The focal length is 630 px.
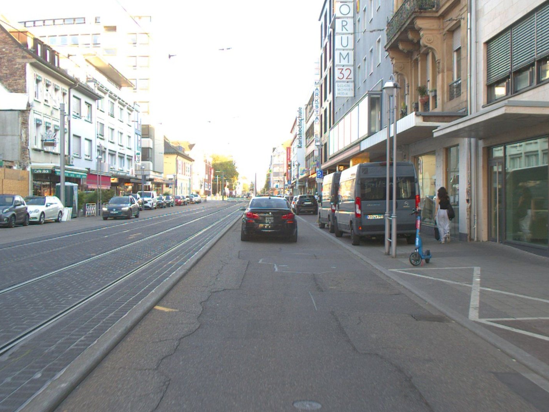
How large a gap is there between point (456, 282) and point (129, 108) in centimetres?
6930

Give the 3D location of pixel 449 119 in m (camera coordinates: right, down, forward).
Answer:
(5.70, -2.68, 20.32)

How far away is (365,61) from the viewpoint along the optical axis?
41.4 m

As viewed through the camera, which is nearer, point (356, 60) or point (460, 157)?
point (460, 157)

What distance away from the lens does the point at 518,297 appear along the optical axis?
32.2 feet

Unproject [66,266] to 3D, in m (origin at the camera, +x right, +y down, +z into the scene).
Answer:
(-4.32, 1.19, 13.01)

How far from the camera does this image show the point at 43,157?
46454 millimetres

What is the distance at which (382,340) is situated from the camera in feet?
23.0

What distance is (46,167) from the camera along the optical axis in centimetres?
4410

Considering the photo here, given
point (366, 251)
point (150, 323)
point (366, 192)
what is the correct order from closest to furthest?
point (150, 323) → point (366, 251) → point (366, 192)

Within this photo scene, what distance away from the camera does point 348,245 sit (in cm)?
2020

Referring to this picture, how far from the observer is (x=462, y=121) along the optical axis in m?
16.8

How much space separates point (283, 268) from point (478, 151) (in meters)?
9.03

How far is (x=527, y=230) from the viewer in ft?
63.4

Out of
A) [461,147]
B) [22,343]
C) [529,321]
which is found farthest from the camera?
[461,147]

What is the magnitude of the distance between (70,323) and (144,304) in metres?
1.32

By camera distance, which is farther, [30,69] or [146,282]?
[30,69]

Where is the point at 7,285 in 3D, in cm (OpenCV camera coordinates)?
(-429, 122, 1008)

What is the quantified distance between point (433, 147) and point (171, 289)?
16808mm

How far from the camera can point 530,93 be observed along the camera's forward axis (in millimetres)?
15885

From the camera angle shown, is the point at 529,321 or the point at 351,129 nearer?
the point at 529,321

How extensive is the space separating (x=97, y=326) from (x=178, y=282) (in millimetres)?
3757

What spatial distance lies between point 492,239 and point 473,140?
3.15 m
